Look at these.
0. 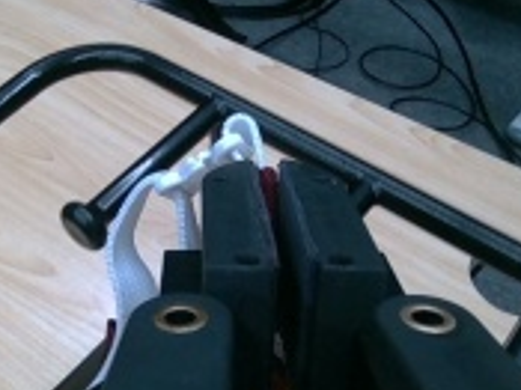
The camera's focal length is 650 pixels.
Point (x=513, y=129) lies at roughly 134 centimeters from the camera.
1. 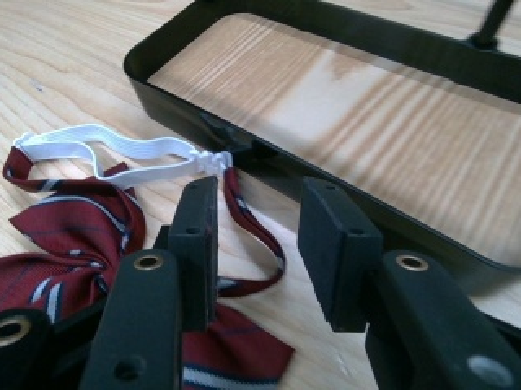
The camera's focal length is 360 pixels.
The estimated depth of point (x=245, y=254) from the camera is 15 centimeters.
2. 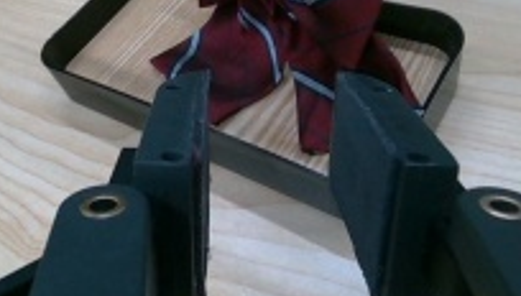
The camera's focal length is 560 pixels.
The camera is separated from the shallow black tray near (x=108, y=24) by 32 centimeters.
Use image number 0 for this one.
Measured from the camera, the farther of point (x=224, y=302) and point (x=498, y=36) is point (x=498, y=36).
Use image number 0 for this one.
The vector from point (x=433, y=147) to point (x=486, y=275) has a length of 10 centimeters.
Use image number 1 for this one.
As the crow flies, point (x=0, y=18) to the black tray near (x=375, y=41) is 29 centimeters.
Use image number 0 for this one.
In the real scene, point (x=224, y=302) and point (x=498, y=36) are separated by 168 centimeters, point to point.
